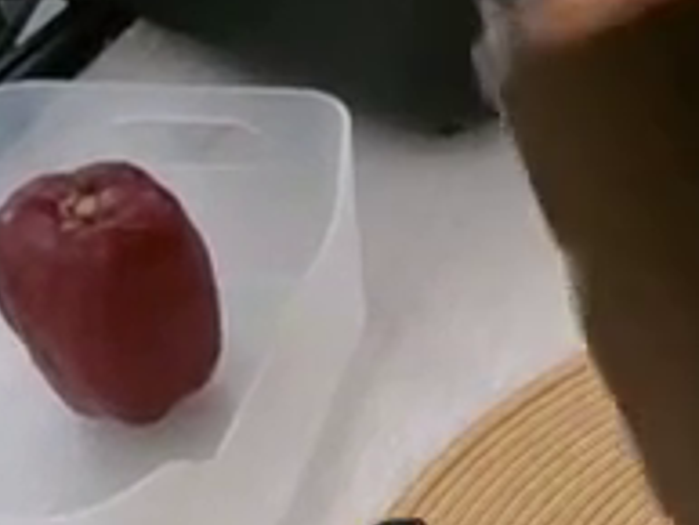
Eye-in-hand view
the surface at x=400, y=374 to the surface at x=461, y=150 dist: 14.9 centimeters
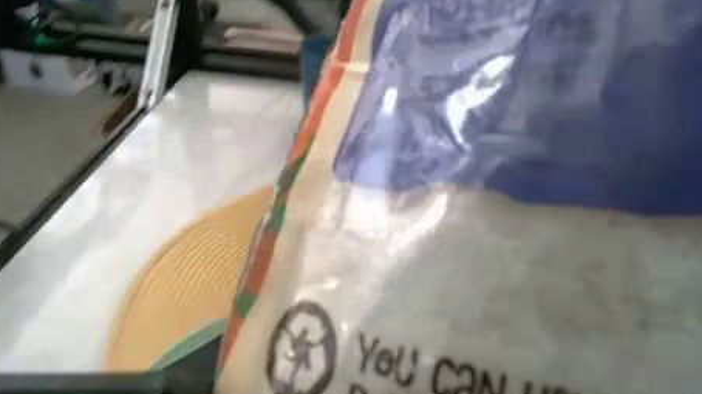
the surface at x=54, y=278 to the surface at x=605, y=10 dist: 42.6 centimeters
